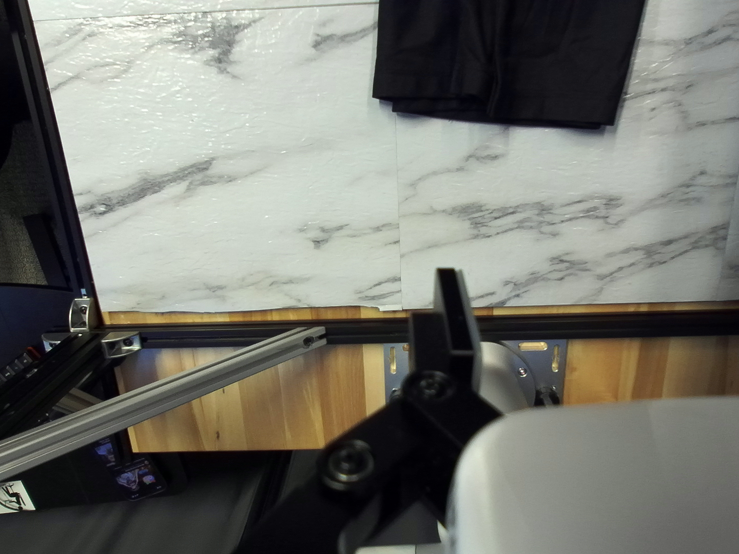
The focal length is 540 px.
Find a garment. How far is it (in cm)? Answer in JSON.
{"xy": [483, 60], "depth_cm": 44.6}
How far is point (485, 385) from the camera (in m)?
0.469
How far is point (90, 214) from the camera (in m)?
0.516
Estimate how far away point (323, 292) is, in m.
0.536
